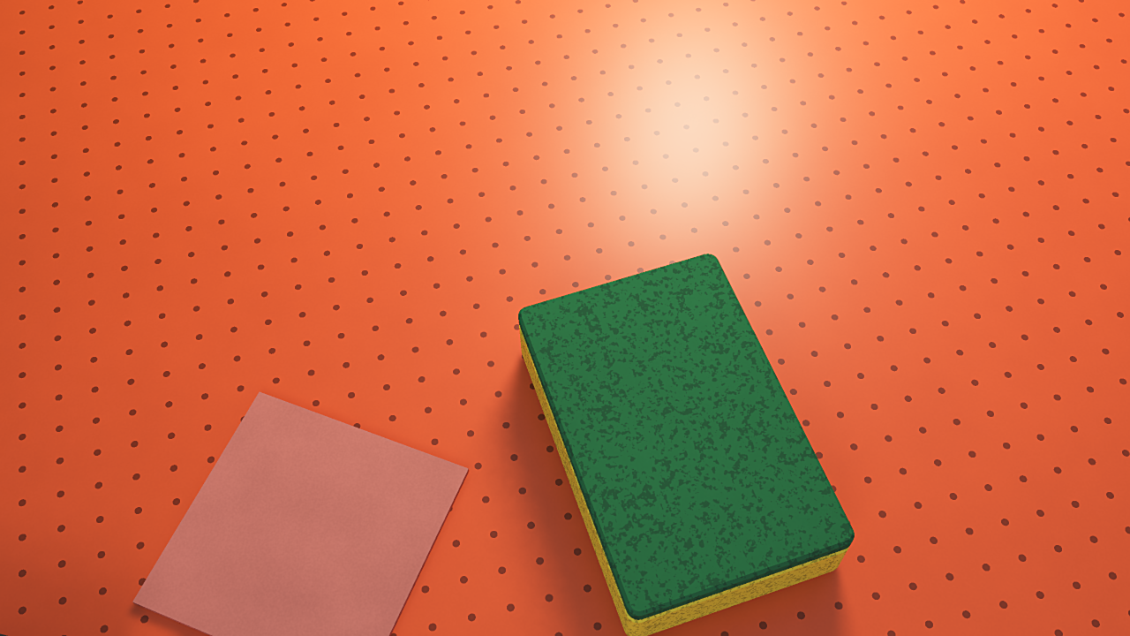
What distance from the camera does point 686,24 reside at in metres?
0.483

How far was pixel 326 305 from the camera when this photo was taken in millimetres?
411

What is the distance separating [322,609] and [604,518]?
0.303 ft

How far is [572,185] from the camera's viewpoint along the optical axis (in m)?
0.438

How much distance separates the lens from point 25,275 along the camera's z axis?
0.420 meters

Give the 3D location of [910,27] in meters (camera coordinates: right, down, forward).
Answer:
(0.146, -0.123, 0.480)

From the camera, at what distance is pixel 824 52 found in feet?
1.552

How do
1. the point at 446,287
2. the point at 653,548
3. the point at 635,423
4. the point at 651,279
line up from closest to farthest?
the point at 653,548 < the point at 635,423 < the point at 651,279 < the point at 446,287

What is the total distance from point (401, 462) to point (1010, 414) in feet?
0.675

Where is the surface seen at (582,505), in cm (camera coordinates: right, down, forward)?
(0.5, 5.9, 35.7)

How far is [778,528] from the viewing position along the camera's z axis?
0.336m

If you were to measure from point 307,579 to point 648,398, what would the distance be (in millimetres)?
121

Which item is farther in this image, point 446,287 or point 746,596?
point 446,287

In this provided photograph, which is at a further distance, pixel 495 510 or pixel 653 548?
pixel 495 510

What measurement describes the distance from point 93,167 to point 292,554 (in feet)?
0.616

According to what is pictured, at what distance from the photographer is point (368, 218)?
16.97 inches

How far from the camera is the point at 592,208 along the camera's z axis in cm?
43.2
